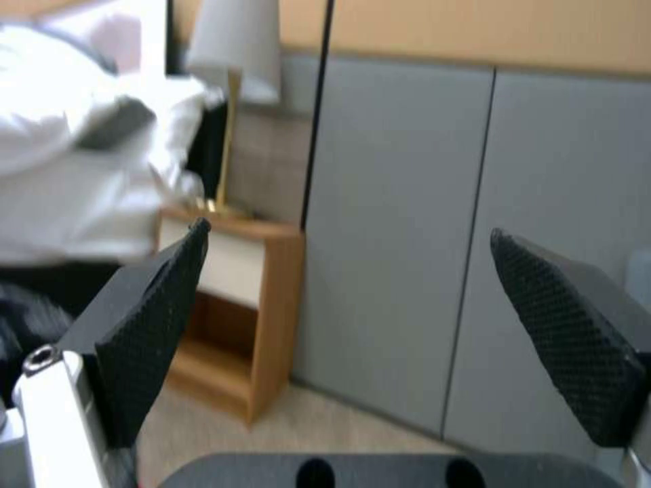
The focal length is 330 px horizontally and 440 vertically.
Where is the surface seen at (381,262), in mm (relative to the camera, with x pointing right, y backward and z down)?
(180, -1102, 45)

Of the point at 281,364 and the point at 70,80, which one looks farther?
the point at 281,364

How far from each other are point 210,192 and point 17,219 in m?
0.600

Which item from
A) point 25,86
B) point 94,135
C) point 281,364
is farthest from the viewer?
point 281,364

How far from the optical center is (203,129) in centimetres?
120.7

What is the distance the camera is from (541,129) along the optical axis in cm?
95.1

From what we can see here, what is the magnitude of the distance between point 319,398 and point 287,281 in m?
0.344

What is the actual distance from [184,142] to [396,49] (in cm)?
73.1

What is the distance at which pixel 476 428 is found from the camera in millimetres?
1034

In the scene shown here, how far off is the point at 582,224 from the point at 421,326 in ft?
1.642

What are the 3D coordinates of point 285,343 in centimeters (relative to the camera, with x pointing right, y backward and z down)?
(-14.0, -111.1, 24.7)

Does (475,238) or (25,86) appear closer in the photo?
(25,86)

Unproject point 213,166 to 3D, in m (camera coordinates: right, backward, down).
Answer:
(-0.420, -1.225, -0.217)

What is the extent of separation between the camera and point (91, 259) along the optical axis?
82.6 centimetres

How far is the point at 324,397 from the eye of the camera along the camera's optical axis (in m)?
1.172

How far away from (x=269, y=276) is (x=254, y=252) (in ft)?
0.212

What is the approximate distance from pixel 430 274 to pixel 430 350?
184 millimetres

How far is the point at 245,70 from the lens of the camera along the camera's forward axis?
94.8 cm

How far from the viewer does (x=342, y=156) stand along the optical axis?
1120 mm

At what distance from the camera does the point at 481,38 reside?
98.4 centimetres

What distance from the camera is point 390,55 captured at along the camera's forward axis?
41.83 inches

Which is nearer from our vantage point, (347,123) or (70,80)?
(70,80)

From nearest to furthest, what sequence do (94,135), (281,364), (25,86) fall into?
(25,86)
(94,135)
(281,364)
